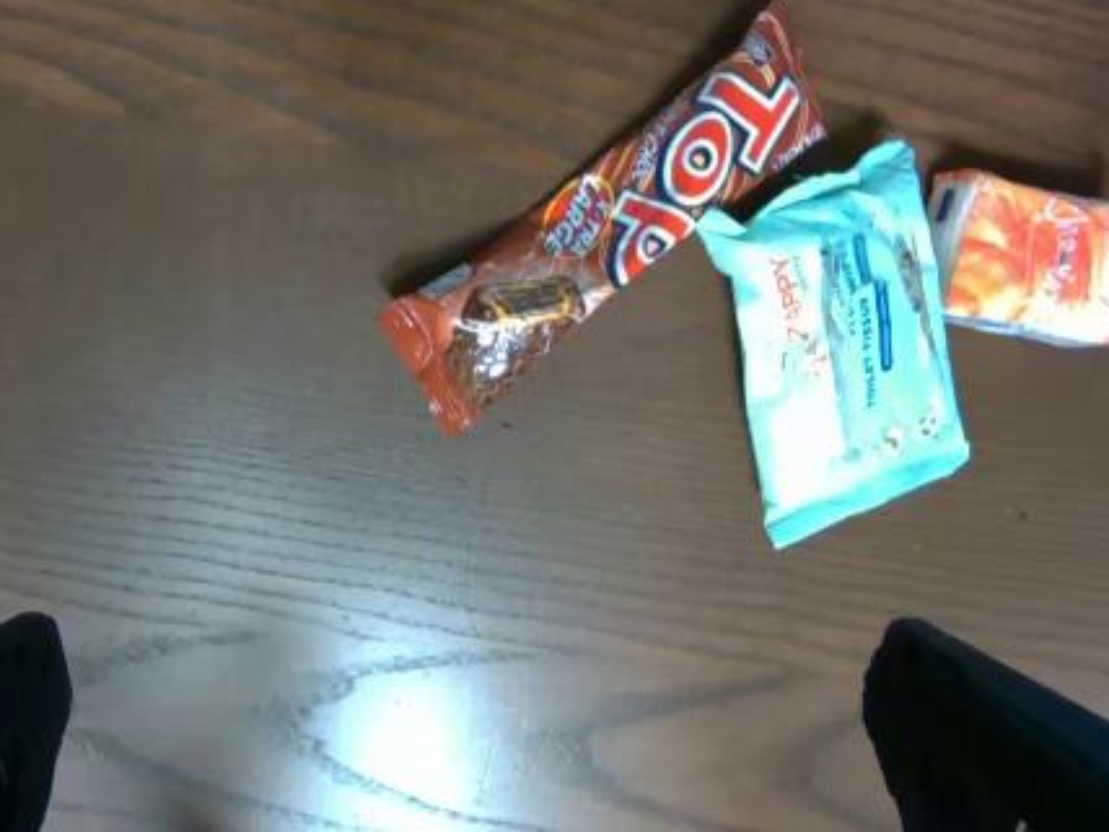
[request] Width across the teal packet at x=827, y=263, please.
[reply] ~69 mm
